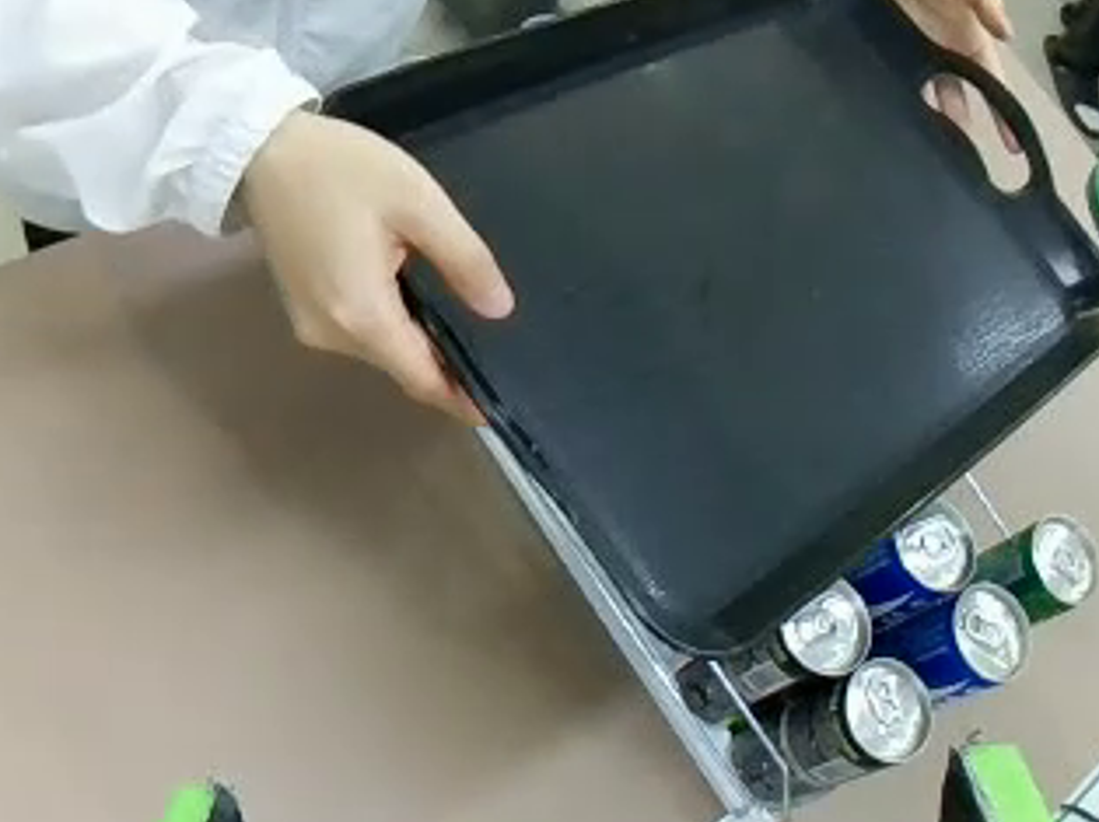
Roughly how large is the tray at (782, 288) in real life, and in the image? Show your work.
Real size: about 28.6 cm
Edges: (579, 11), (922, 506)
Size in the image = sqrt((922 - 579)^2 + (506 - 11)^2) = 602 px
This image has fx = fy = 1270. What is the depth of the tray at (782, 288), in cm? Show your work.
Distance = focal length * real size / size in the image = 1270 * 28.6 / 602 = 60.3 cm
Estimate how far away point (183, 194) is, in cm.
48.3
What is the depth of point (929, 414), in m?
0.59
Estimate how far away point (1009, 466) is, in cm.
85.0
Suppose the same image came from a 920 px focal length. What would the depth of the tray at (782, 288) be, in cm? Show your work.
Distance = focal length * real size / size in the image = 920 * 28.6 / 602 = 43.7 cm
